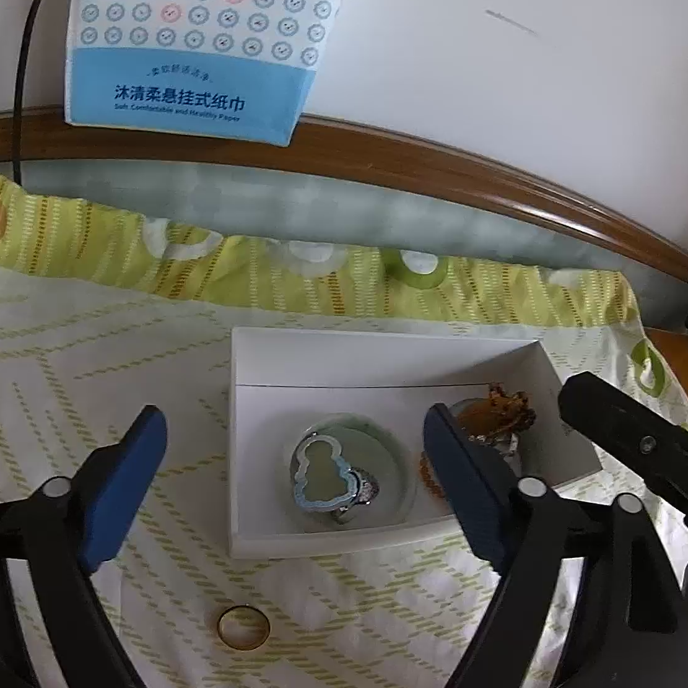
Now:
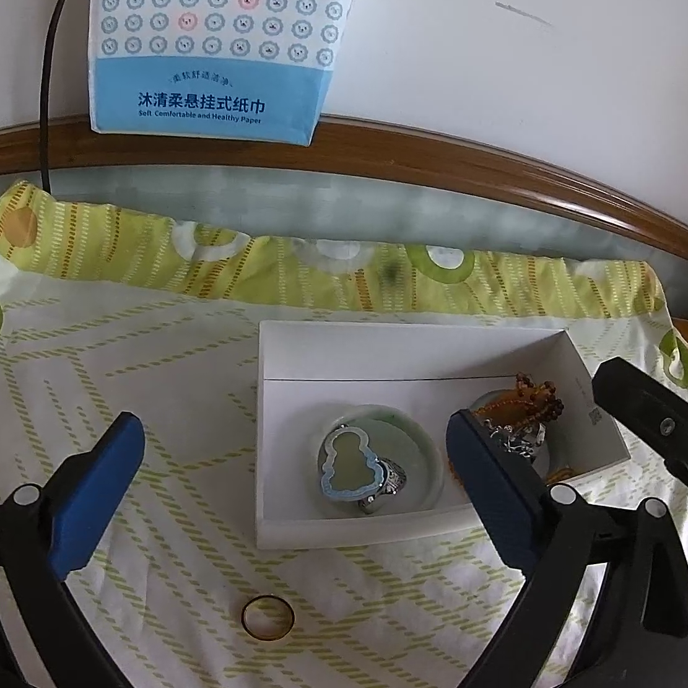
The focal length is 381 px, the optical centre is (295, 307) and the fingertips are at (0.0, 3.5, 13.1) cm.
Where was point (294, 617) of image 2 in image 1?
[270, 626]
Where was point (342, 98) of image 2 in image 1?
[323, 98]
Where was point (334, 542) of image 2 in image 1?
[308, 551]
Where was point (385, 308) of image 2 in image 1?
[357, 312]
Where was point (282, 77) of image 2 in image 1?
[264, 75]
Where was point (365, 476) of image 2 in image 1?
[337, 486]
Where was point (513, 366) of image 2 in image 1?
[486, 375]
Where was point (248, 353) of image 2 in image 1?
[219, 357]
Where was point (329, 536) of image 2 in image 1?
[303, 546]
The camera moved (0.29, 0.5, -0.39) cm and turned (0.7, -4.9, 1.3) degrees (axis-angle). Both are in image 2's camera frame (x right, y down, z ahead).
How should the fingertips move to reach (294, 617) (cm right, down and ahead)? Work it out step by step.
Match in image 1: (270, 626)
Lens distortion: too large to triangulate
Depth ≈ 11.4 cm
Right of the camera ≈ 0.0 cm
Down from the camera ≈ 12.3 cm
Offset = (right, down, depth) − fingertips = (0.0, 12.3, 11.4) − (0.0, 3.5, 13.1) = (0.0, 8.8, -1.7) cm
Would closing now pinch that exact spot? no
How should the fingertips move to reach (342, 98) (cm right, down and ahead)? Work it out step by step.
Match in image 1: (323, 98)
Lens distortion: too large to triangulate
Depth ≈ 25.8 cm
Right of the camera ≈ 3.6 cm
Down from the camera ≈ -15.9 cm
Offset = (right, down, depth) − fingertips = (3.6, -15.9, 25.8) − (0.0, 3.5, 13.1) = (3.6, -19.4, 12.7) cm
Would closing now pinch that exact spot? no
